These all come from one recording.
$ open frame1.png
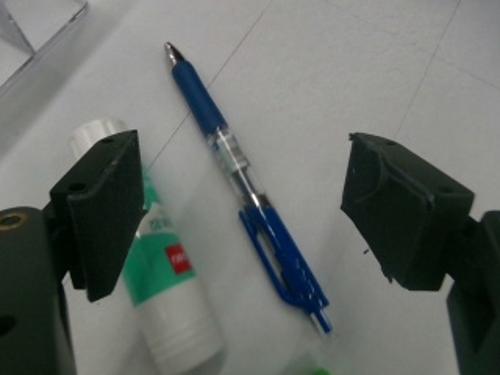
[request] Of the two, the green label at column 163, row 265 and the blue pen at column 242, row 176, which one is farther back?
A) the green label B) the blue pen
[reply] B
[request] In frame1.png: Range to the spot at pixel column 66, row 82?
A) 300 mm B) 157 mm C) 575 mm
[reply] B
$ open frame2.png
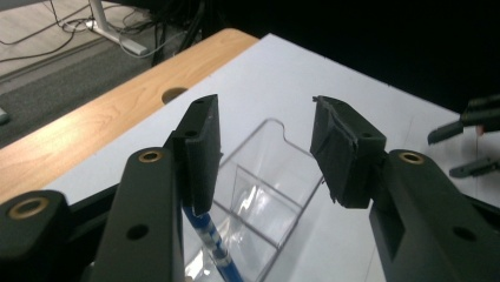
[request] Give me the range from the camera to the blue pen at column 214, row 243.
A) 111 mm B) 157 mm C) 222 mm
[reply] B
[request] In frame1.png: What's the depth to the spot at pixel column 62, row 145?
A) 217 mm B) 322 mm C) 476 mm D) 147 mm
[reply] D
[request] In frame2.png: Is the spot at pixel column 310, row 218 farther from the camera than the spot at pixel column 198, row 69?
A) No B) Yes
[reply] A
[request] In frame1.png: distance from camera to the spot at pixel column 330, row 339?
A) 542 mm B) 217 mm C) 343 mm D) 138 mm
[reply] D
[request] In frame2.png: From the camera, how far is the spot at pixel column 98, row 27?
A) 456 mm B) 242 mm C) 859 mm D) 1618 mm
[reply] D
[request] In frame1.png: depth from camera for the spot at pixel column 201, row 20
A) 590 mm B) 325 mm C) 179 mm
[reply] C
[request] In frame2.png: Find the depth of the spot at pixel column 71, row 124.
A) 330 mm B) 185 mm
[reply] A
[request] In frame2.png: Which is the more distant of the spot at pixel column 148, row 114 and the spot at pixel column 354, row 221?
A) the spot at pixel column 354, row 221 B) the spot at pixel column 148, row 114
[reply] B
